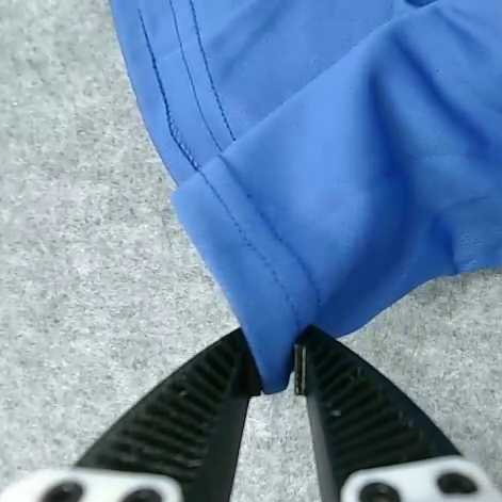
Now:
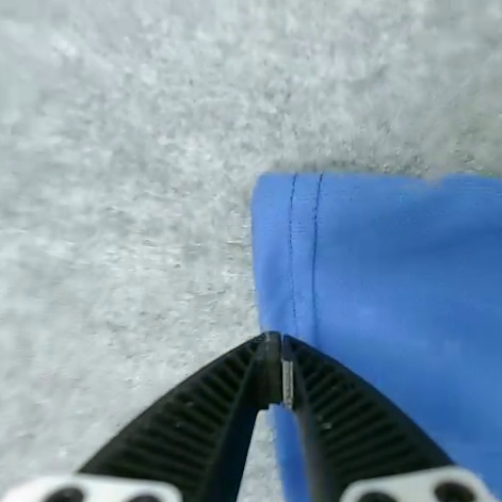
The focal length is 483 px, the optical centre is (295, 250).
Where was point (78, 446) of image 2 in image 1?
[20, 208]
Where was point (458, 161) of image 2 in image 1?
out of view
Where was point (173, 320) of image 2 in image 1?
[82, 44]
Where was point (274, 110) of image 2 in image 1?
out of view
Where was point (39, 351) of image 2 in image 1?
out of view
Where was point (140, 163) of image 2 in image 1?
out of view
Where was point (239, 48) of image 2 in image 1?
out of view
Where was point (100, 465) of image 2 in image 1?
on the gripper
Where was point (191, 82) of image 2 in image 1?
out of view
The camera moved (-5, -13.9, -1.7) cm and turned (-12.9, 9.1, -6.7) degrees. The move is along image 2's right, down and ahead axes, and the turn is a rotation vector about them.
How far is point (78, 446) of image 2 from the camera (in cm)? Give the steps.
Match in image 1: (20, 208)
Lens distortion: small
Corrected for the turn = (20, 208) rotated by (12.9, -9.1, 6.7) degrees = (-98, 39)
Parallax in y = 39 − 446 = -407 px
Pixels from centre = 39 − 250 = -211 px
Depth = (focal length × move down − pixels from centre × move ahead) ÷ parallax = (483 × (-13.9) − (-211) × (-1.7)) ÷ (-407) = (-6713.7 − 358.7) ÷ (-407) = -7072.4 ÷ (-407) = 17.4 cm
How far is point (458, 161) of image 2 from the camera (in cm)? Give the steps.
Match in image 1: out of view, so can't triangulate
Estimated depth ≈ 12.9 cm
